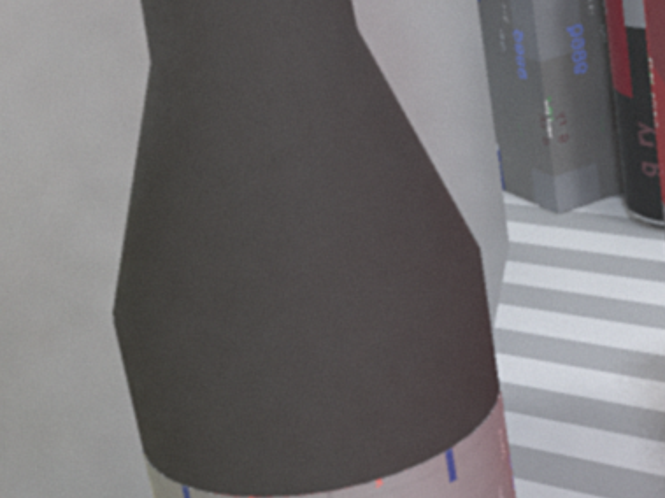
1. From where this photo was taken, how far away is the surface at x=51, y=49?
around 35.2 centimeters
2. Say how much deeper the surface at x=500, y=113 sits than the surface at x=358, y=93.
around 43.9 centimeters
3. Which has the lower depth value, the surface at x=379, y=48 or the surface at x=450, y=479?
the surface at x=450, y=479
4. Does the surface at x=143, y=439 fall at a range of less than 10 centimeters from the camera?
no
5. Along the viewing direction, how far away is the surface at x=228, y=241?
around 26.8 centimeters
